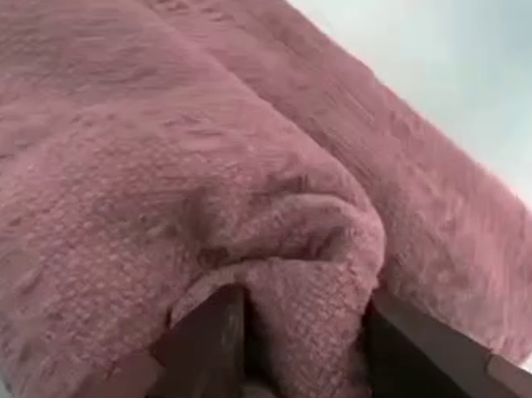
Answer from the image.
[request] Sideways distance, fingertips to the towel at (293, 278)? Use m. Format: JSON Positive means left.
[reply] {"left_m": 0.002}
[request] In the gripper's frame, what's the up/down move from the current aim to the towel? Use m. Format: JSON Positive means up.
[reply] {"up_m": 0.011}
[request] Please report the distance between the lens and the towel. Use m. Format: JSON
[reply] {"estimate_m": 0.098}
